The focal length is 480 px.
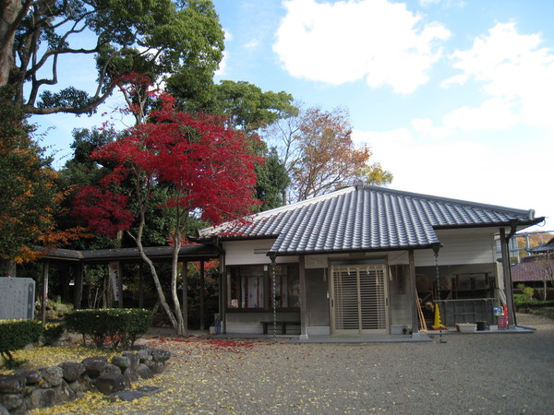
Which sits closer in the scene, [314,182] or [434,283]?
[434,283]

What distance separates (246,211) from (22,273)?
1012 centimetres

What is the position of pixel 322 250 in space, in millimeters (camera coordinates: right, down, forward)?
(1263, 1186, 13164)

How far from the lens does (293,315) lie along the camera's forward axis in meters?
15.0

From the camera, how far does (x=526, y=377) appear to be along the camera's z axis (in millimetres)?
7176

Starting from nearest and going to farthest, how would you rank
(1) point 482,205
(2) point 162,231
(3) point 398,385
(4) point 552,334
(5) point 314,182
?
(3) point 398,385, (4) point 552,334, (1) point 482,205, (2) point 162,231, (5) point 314,182

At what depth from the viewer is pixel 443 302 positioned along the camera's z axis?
14.1m

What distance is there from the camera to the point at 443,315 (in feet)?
46.7

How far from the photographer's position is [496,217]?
1360cm

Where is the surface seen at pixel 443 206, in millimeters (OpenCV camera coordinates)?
(5411, -45, 15469)

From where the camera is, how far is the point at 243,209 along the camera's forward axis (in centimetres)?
1493

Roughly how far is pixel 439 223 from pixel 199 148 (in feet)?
24.0

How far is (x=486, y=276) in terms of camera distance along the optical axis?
14828 millimetres

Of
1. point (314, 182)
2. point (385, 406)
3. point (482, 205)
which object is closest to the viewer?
point (385, 406)

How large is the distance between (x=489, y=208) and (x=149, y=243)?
13.6m

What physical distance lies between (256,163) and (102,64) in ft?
27.9

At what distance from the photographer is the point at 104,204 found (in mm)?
15836

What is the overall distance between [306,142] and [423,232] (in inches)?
711

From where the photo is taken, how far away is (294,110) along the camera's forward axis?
31.8m

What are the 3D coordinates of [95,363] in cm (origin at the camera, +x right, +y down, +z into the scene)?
(-266, 229, 698)

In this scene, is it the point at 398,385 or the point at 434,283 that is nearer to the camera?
the point at 398,385

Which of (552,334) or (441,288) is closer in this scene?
(552,334)

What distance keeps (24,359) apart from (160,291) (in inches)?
283
